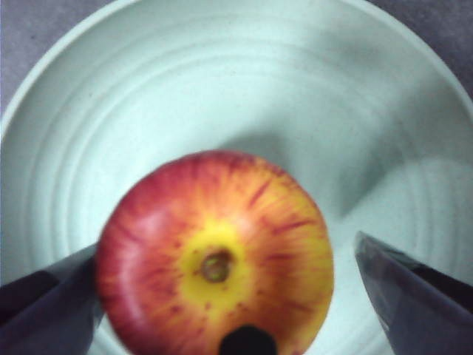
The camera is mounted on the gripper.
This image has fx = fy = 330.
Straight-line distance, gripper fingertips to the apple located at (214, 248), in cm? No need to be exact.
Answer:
5 centimeters
